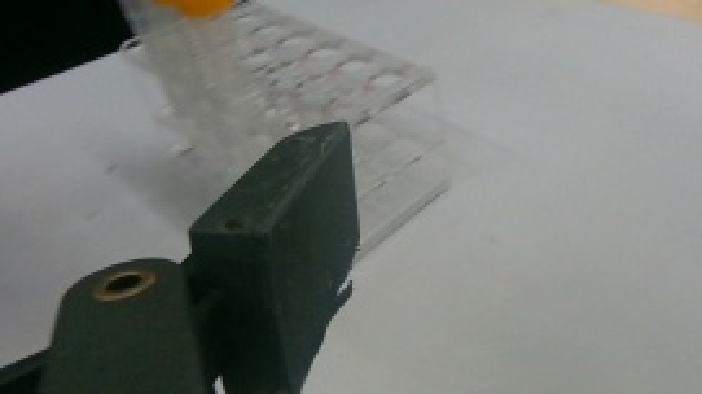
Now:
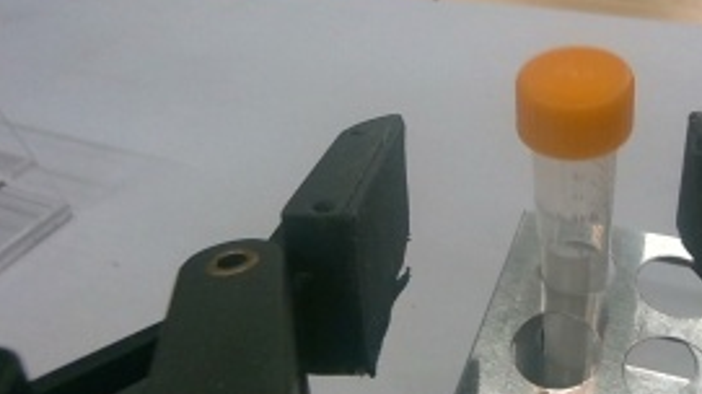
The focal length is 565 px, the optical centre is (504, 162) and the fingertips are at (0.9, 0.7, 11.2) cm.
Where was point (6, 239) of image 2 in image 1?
[408, 200]
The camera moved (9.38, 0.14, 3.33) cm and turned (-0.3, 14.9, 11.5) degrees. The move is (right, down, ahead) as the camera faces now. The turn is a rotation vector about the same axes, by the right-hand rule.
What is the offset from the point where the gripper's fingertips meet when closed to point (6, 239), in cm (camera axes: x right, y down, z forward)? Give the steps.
In image 1: (408, 200)
Lens distortion: small
Without the rotation = (408, 200) rotated by (0.3, -14.9, -11.5) degrees = (258, 235)
Disparity in x = 258 - 6 = 252 px
Pixels from centre = 258 - 504 = -246 px
Depth = (focal length * move right - pixels from centre * move ahead) / disparity = (565 * 9.38 - (-246) * 3.33) / 252 = (5299.7 - (-819.18)) / 252 = 6118.88 / 252 = 24.3 cm
Right of the camera: about -21.7 cm
Down from the camera: about 3.3 cm
From the fingertips = (right, down, depth) - fingertips = (-21.7, 3.3, 24.3) - (0.9, 0.7, 11.2) = (-22.6, 2.6, 13.1) cm
Between the fingers? no
